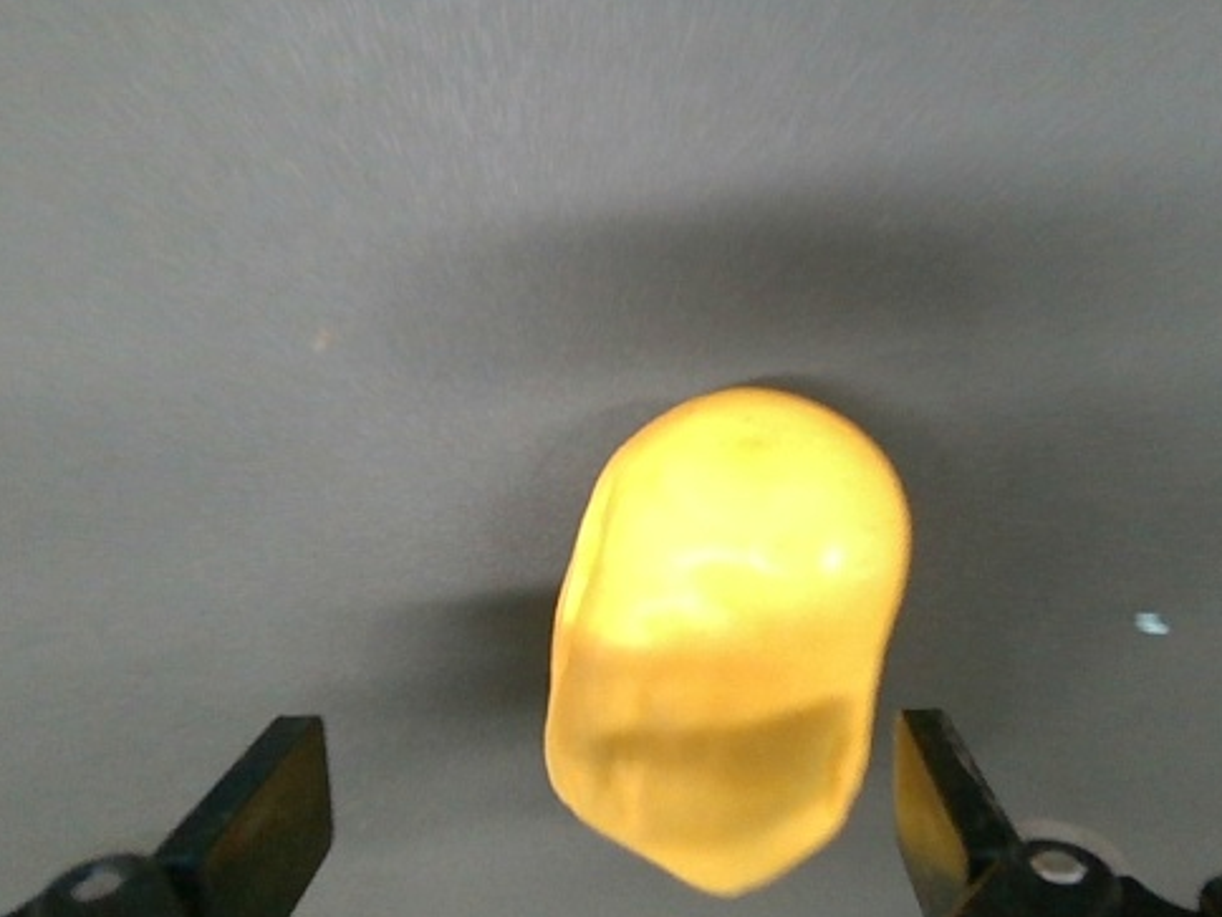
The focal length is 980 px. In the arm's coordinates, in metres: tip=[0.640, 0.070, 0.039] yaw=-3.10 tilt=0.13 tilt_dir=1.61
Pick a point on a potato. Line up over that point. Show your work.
Potato: pixel (728, 637)
Going straight down, the gripper lands at: (616, 769)
Gap right in the picture ≈ 0.020 m
Gap up in the picture ≈ 0.025 m
Picture right, in the arm's axes = (cos(yaw), sin(yaw)) = (cos(-3.10), sin(-3.10)) = (-0.999, -0.042)
Picture up, in the arm's axes = (-sin(yaw), cos(yaw)) = (0.042, -0.999)
Move = gap right × picture right + gap up × picture up = 0.020 × (-0.999, -0.042) + 0.025 × (0.042, -0.999) = (-0.019, -0.026) m
New position = tip + move = (0.640, 0.070) + (-0.019, -0.026) = (0.621, 0.044) m
Length of the move = √((-0.019)² + (-0.026)²) = 0.032 m
Lined up before the move (within 0.02 m)? 0.032 ≥ 0.02, so no
